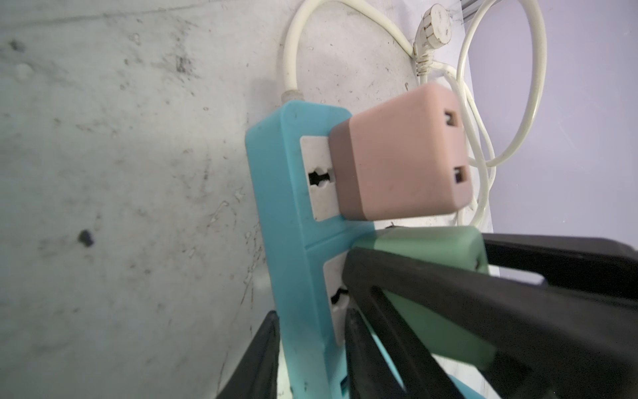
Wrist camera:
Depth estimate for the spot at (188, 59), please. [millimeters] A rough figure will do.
around 96 mm
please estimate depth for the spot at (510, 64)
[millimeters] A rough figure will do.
around 435 mm
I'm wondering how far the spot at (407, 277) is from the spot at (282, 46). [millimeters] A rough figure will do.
around 130 mm
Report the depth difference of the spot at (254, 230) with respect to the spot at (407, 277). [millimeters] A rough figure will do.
around 35 mm
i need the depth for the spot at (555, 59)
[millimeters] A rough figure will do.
around 392 mm
